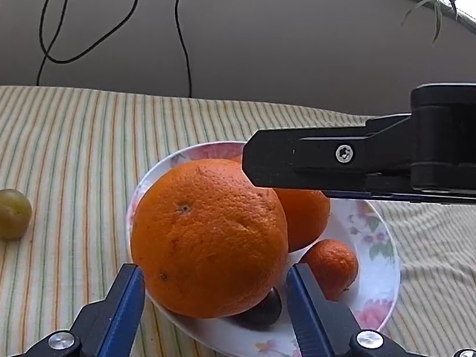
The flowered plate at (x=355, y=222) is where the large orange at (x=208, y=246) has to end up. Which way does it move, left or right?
right
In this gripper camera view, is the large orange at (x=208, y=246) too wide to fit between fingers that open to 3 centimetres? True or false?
true
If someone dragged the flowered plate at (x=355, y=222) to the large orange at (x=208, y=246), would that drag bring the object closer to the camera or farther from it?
closer
